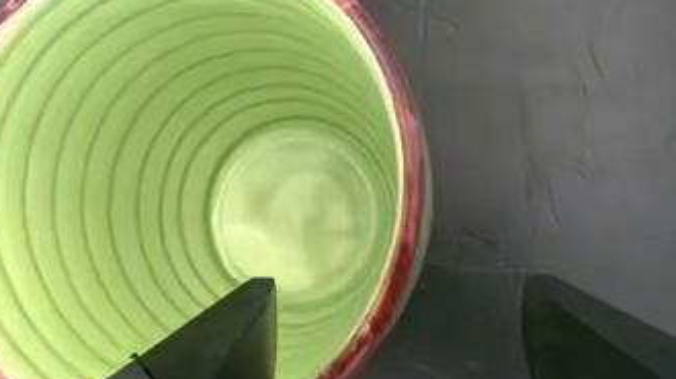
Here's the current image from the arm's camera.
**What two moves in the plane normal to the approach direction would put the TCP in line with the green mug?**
Shift it 2.0 in to the left and 0.2 in up.

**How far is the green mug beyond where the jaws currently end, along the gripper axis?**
2.6 in more.

